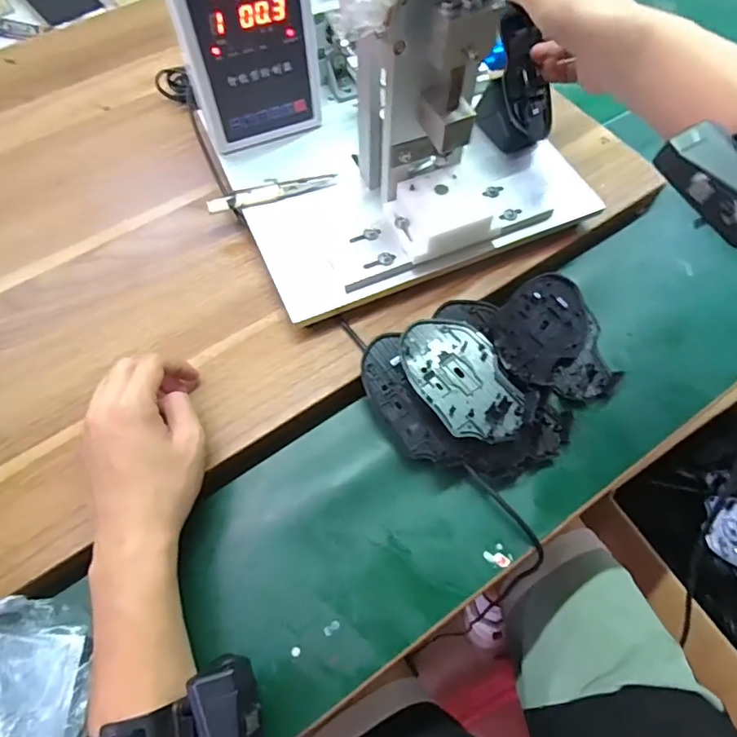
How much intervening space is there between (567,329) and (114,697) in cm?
42.0

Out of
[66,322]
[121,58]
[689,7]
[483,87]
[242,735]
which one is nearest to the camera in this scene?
[242,735]

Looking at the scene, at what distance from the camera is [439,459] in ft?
1.32

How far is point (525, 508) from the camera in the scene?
16.03 inches

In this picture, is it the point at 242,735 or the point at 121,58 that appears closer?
the point at 242,735

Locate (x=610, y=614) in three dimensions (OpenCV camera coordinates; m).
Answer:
(0.235, 0.239, 0.505)

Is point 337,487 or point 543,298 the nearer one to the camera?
point 337,487

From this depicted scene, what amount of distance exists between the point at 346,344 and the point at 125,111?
0.39 metres

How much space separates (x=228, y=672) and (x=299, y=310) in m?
0.26

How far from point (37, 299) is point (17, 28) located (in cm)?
47.8

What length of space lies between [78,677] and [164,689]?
0.08 metres

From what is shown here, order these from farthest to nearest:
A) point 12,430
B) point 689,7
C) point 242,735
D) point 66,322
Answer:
point 689,7, point 66,322, point 12,430, point 242,735

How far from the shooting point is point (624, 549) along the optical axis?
0.73 meters

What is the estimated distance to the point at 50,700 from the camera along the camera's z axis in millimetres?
312

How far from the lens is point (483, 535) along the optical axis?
0.40 m

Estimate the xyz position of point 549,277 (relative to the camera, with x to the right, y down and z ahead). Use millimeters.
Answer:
(163, -82, 468)

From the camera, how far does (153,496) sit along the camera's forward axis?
13.02 inches

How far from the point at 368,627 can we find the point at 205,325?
27.1 cm

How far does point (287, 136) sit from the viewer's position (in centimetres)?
51.7

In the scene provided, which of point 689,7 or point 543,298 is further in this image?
point 689,7

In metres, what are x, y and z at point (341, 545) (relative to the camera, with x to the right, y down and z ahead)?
(-0.020, 0.132, 0.388)

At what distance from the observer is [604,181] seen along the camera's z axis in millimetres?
533

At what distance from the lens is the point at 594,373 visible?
0.45m
